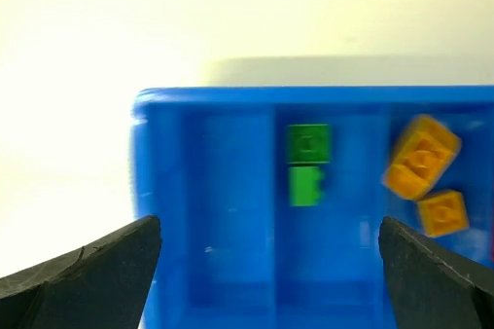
Operator: For a robot that picked up the small green brick located at (307, 140), which way would it carry it to reach the yellow brick located at (441, 209), left or right in the frame?
Robot: Right
Operator: Is the yellow brick located at (441, 209) located up or down from the small green brick located at (307, 140), as seen in the picture?
Robot: Down
Operator: Would a 63 mm gap between the fingers be wide enough for the small green brick located at (307, 140)? Answer yes or no.
Robot: Yes
Operator: From this view, does the yellow brick located at (441, 209) appear wider than 70 mm? Answer yes or no.
Robot: No
